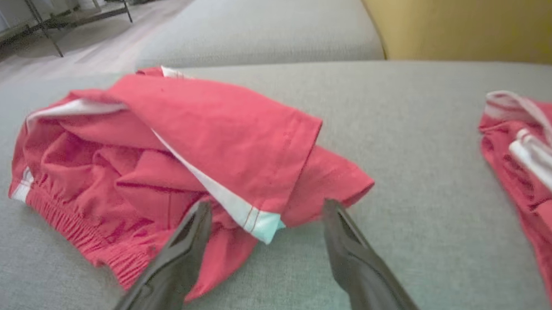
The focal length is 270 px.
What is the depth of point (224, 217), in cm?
16.4
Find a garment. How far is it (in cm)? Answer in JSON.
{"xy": [90, 146], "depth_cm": 20.7}
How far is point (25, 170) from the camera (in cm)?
21.7
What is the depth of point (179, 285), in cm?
7.7
